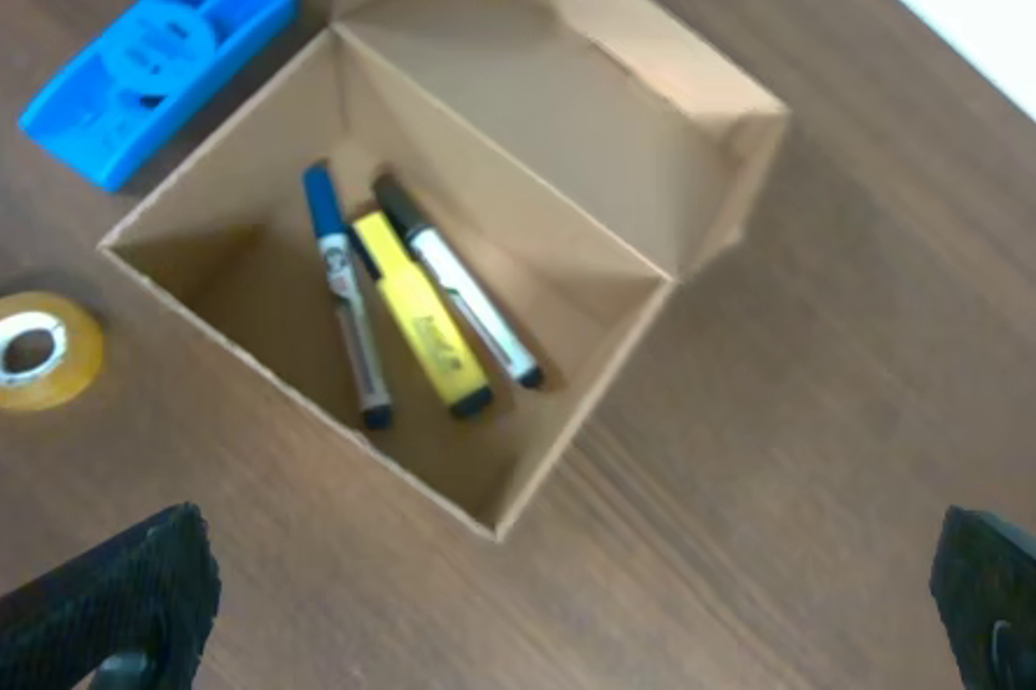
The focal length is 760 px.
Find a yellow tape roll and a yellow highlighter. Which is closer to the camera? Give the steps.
Yellow tape roll: pixel (36, 315), depth ≈ 35.1 cm
Yellow highlighter: pixel (430, 329), depth ≈ 39.3 cm
Depths: 35.1 < 39.3
Answer: yellow tape roll
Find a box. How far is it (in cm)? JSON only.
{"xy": [498, 75], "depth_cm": 36.8}
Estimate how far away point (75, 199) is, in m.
0.39
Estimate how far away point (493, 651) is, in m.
0.37
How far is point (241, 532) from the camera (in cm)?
36.0
